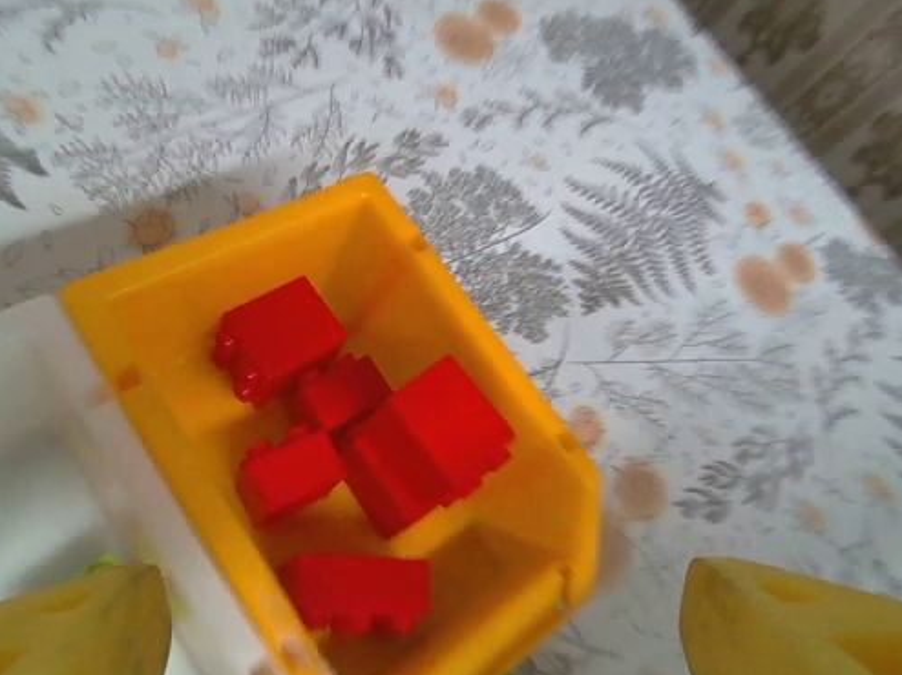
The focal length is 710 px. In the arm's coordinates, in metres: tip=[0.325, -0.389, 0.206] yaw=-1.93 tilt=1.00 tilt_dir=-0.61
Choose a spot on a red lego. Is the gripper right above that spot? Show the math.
Red lego: pixel (282, 332)
Going straight down, the gripper lands at: (277, 657)
Offset right in the image ≈ 0.000 m
Offset up in the image ≈ 0.117 m
Image right, in the arm's axes = (cos(yaw), sin(yaw)) = (cos(-1.93), sin(-1.93)) = (-0.352, -0.936)
Image up, in the arm's axes = (-sin(yaw), cos(yaw)) = (0.936, -0.352)
Move = offset right * image right + offset up * image up = 0.000 * (-0.352, -0.936) + 0.117 * (0.936, -0.352) = (0.110, -0.041) m
Goal = tip + move = (0.325, -0.389) + (0.110, -0.041) = (0.435, -0.430) m
Length of the move = sqrt(0.110^2 + (-0.041)^2) = 0.117 m
Lined up (within 0.02 m)? 0.117 >= 0.02, so no
